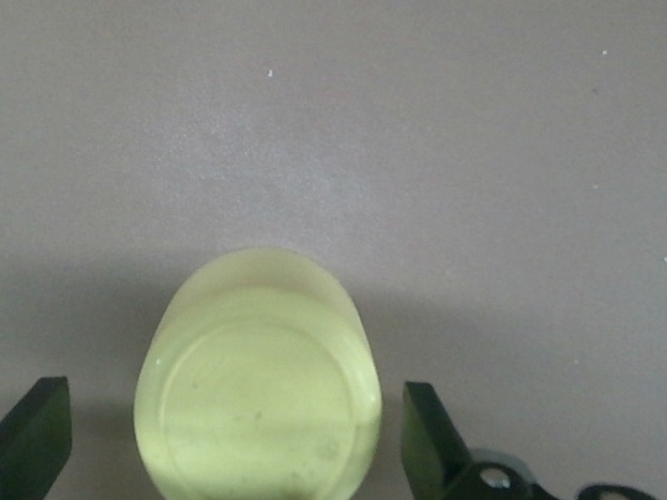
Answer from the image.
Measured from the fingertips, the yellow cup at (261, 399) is 40 mm away.
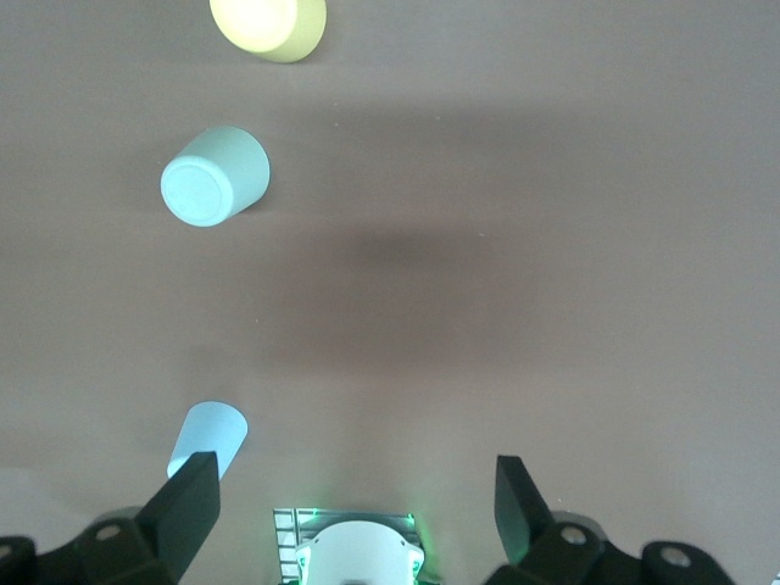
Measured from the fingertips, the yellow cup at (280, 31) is 288 mm away.
